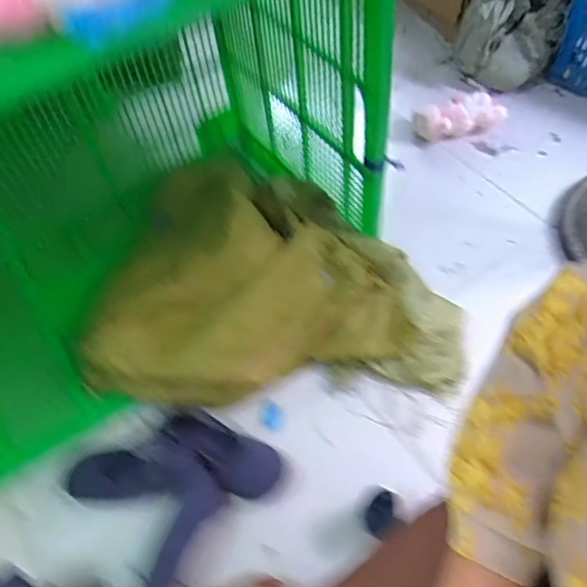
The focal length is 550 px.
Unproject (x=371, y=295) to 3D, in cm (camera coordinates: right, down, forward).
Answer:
(15.1, 0.5, 105.8)

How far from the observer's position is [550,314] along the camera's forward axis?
1.163ft

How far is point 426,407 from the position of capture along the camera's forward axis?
1.01 metres

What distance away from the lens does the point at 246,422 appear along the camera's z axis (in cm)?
100.5

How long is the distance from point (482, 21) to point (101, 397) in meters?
1.35

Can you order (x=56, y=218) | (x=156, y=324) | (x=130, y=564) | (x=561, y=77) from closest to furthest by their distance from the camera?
(x=130, y=564), (x=156, y=324), (x=56, y=218), (x=561, y=77)

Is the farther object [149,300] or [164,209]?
[164,209]

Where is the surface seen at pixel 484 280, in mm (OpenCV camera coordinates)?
(469, -32, 1332)

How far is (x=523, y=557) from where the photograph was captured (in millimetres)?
340

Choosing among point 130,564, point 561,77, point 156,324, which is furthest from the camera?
point 561,77

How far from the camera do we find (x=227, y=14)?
1.09 meters

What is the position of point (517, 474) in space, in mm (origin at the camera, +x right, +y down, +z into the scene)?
(146, 118, 352)

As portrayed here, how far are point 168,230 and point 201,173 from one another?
6.68 inches

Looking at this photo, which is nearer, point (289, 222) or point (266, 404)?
point (266, 404)

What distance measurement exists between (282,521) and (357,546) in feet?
0.43

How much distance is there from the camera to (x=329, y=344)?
1057mm

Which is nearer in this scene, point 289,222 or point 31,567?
point 31,567

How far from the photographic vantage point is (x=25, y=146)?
3.970 ft

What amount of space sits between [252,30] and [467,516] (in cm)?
101.5

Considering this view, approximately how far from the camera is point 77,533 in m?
0.93

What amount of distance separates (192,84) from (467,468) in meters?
1.17

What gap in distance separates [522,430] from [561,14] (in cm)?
145.9

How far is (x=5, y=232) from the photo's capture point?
4.027ft
